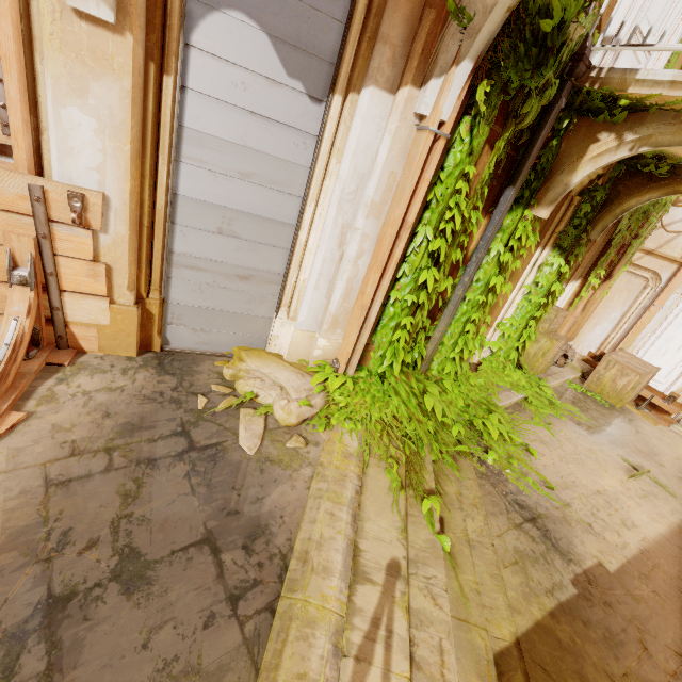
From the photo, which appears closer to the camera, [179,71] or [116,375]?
[179,71]

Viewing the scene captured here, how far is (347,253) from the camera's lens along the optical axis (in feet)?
11.8

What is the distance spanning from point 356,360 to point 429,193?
1.95 m

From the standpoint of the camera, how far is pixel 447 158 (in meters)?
3.33

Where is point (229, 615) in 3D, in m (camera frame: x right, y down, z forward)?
(-0.65, 1.59, 1.98)

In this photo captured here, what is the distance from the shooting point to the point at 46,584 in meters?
1.85

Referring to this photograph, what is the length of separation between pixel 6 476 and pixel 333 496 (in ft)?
7.36

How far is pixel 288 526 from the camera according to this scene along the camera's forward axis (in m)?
2.54

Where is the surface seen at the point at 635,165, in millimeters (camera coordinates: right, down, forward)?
(4621, -2749, 5348)

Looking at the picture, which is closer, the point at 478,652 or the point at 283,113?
the point at 478,652

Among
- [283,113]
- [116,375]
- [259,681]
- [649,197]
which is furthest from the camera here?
[649,197]

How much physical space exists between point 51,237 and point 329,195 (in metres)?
2.44

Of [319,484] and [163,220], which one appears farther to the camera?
[163,220]

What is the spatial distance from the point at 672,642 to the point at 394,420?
11.0 feet

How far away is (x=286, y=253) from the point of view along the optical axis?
368 cm

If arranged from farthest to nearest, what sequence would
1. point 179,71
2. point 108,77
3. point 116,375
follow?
point 116,375, point 179,71, point 108,77

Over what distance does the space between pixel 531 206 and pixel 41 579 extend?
5.85m

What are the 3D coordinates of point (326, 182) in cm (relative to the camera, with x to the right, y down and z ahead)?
(-14, -155, 334)

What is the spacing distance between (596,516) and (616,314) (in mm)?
10296

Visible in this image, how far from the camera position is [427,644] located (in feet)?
7.57

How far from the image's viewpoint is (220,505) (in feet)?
8.27

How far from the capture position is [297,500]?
275 centimetres

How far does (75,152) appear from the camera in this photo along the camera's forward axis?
2.63m
